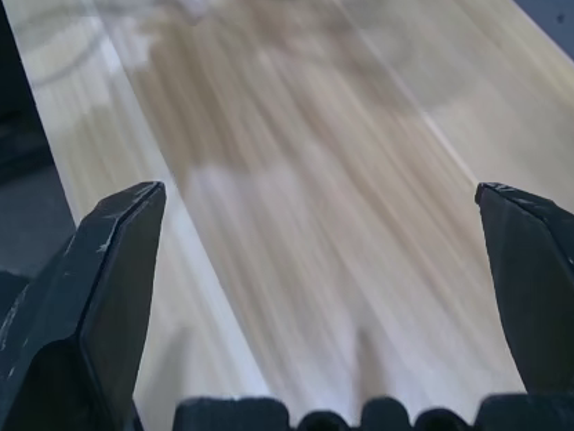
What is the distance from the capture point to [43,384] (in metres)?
0.077

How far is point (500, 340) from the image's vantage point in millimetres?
244

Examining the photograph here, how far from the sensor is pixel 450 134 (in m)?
0.289

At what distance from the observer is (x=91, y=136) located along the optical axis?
0.968ft

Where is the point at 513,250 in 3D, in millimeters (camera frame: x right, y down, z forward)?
(45, 7, 108)

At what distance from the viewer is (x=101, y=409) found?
88mm

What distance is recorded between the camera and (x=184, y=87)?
1.009 feet

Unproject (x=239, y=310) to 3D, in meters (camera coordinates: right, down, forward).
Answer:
(-0.021, 0.043, 0.253)

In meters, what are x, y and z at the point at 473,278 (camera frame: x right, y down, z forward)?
(0.087, 0.028, 0.255)

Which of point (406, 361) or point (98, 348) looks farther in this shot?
point (406, 361)

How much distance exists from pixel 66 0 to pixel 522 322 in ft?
1.114

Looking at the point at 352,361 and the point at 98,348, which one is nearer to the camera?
the point at 98,348

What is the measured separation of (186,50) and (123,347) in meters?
0.256

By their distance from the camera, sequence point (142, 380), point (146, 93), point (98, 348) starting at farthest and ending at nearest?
point (146, 93), point (142, 380), point (98, 348)

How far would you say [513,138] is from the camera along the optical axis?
11.25 inches

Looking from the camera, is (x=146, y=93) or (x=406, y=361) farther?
(x=146, y=93)

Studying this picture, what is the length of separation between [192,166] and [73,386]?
20.9cm

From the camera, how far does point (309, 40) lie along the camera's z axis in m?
0.319

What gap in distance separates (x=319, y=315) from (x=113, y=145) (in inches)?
5.60

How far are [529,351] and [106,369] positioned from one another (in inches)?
2.91

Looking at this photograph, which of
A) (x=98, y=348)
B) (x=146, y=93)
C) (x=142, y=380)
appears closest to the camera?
(x=98, y=348)

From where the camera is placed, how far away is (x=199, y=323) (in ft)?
0.823

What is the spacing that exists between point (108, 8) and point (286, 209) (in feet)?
0.596
